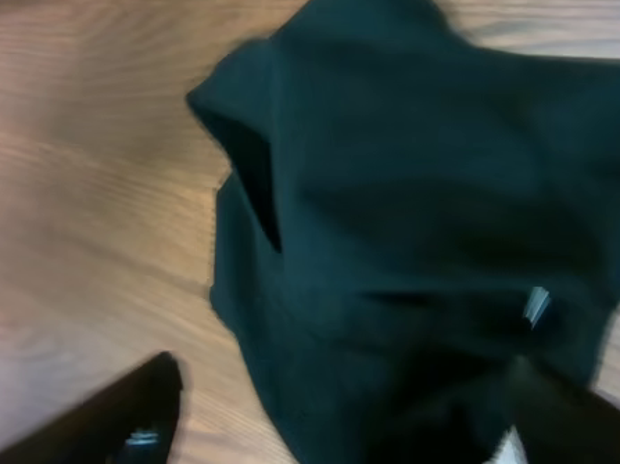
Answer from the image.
Question: Test item: indicate whether the black garment at (462, 173) is located left or right of the gripper.
[A] right
[B] left
Answer: [A] right

Question: Would a 300 millimetres advance of the TCP along its approach vector fall short of the black garment at (462, 173)?
[A] Yes
[B] No
Answer: [B] No

